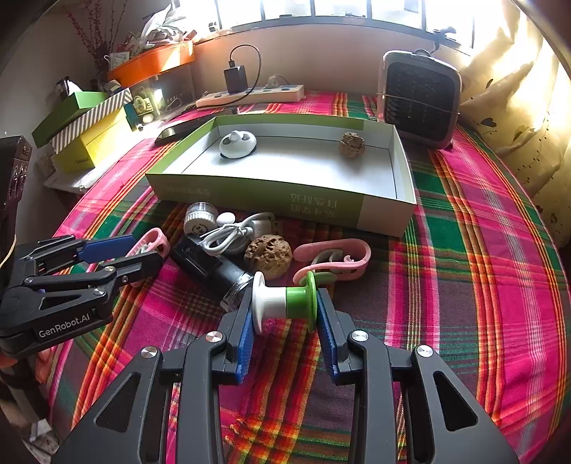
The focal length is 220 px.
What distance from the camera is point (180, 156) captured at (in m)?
0.233

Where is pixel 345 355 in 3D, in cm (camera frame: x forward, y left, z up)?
(6.8, -2.2, -4.1)

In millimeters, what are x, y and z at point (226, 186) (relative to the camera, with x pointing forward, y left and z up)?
(164, 45, 41)

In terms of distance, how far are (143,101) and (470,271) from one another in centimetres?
76.6

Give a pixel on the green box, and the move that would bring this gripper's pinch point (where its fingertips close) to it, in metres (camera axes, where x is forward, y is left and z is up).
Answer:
[249, 192], offset (0.032, 0.027, 0.071)

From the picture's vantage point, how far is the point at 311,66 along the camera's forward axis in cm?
43.3

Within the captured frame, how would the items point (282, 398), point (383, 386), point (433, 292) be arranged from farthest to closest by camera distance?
point (433, 292)
point (282, 398)
point (383, 386)

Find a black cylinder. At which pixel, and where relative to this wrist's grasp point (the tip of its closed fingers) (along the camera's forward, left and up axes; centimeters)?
(207,266), offset (-0.4, 4.7, 2.0)

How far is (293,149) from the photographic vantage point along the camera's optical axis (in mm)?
241

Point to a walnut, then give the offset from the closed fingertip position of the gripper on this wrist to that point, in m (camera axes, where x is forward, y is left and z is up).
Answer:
(268, 255), offset (-0.002, 0.010, 0.027)

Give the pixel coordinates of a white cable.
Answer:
[232,234]

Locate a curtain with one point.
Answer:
(517,118)

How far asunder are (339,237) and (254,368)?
0.105 m

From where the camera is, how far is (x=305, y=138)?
0.255 meters

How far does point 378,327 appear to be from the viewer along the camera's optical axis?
11.4cm

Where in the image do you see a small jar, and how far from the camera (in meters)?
[200, 217], 0.147 meters

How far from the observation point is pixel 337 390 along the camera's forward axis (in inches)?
3.69

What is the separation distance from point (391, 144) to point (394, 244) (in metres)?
0.135

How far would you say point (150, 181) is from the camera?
0.612 ft

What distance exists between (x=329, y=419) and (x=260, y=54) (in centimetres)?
69.8

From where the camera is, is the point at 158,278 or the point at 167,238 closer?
the point at 158,278

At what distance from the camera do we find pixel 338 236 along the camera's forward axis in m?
0.157

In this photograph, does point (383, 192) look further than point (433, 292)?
Yes
